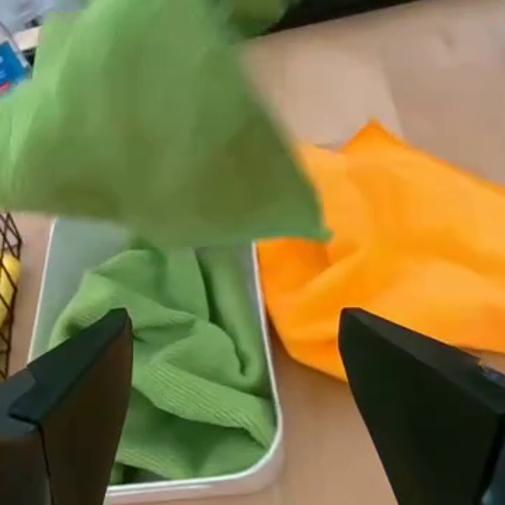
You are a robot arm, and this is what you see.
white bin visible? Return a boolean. true
